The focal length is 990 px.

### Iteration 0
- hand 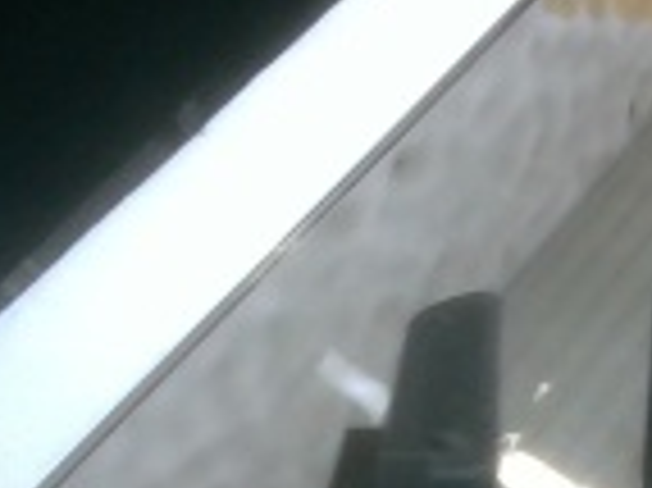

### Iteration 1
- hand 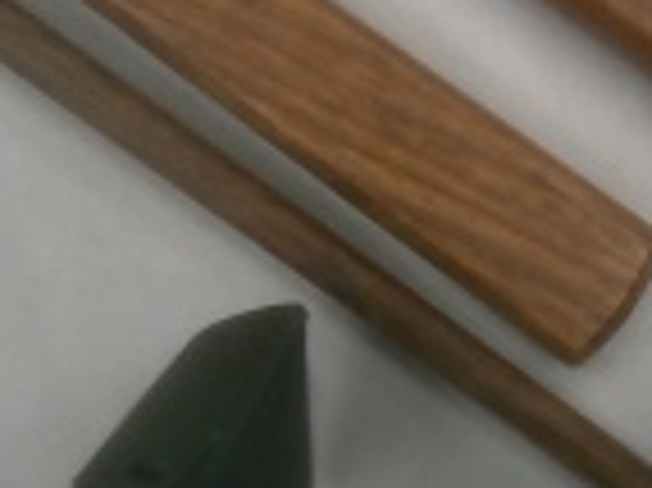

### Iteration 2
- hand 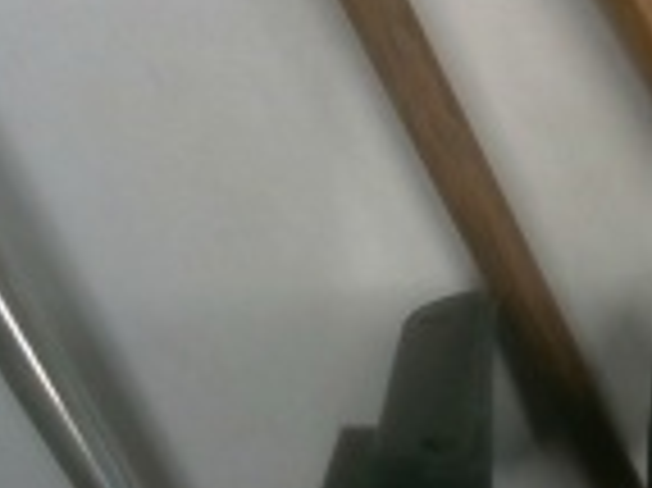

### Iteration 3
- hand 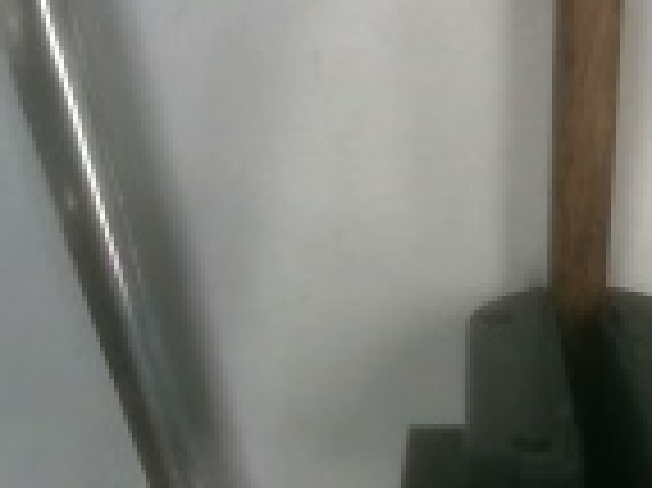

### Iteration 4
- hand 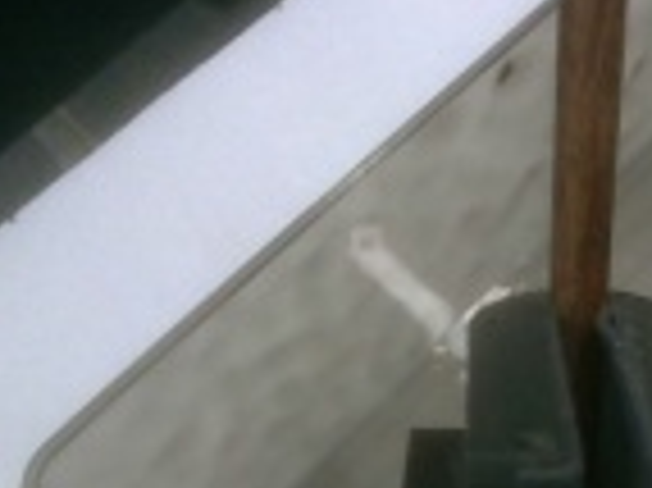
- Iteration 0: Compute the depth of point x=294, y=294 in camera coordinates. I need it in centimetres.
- 24.0 cm
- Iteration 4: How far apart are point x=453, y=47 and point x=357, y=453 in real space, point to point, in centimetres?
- 15.0 cm
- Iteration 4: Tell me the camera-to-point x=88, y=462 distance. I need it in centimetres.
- 21.9 cm
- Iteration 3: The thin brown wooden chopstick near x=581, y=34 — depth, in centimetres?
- 9.8 cm
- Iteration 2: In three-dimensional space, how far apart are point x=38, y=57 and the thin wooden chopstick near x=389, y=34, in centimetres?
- 3.6 cm
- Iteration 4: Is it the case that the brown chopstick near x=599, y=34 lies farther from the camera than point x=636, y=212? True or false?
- False
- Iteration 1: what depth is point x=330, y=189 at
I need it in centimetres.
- 10.4 cm
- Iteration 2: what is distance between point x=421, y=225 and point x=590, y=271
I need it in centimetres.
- 2.0 cm
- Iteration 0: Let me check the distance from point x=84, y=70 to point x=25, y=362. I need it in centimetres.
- 89.7 cm
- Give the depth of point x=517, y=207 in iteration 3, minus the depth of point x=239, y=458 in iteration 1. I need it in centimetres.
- 3.3 cm
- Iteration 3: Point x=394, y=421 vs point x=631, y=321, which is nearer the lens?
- Point x=631, y=321
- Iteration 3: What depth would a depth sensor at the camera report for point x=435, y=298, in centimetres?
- 10.8 cm
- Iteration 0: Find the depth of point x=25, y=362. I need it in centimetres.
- 35.8 cm
